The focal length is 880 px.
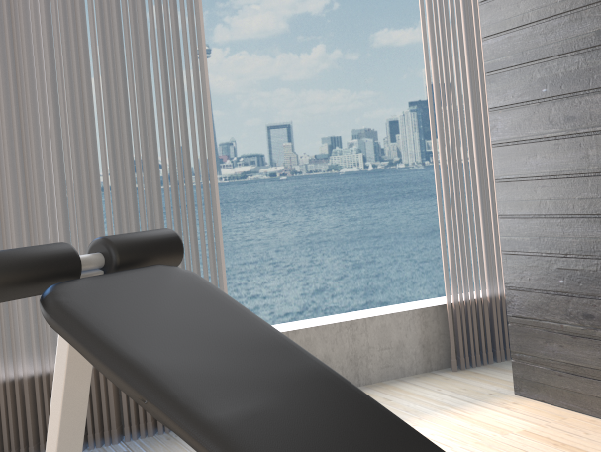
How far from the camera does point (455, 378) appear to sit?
3452mm

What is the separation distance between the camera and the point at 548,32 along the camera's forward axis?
8.99 ft

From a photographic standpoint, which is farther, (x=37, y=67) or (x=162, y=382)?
(x=37, y=67)

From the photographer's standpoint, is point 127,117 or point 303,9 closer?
point 127,117

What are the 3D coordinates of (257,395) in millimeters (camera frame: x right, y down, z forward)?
(-62, 249, 1319)

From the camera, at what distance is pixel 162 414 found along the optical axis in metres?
1.23

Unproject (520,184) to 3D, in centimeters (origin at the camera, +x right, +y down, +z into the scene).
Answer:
(75, -14, 295)

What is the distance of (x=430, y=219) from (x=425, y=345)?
2878cm

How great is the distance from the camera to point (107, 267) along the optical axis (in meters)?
1.57

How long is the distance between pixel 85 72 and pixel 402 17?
3001 centimetres

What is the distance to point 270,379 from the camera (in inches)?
54.0

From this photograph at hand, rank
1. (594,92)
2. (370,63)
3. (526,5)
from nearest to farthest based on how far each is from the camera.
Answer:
(594,92), (526,5), (370,63)

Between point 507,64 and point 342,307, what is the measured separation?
29.9 meters

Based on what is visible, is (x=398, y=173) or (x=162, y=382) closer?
(x=162, y=382)

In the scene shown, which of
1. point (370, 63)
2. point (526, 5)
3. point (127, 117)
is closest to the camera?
point (526, 5)

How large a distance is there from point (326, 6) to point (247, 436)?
105 feet

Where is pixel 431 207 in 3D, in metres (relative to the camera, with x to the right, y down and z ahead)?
(4.79, -0.67, 32.04)

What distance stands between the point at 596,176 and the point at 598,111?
0.65ft

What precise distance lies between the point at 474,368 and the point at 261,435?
2.50 m

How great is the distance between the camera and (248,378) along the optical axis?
1351 millimetres

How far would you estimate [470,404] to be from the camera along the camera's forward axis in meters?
3.05

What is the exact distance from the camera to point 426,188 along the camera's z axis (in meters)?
32.0

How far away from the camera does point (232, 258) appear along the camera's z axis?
1295 inches
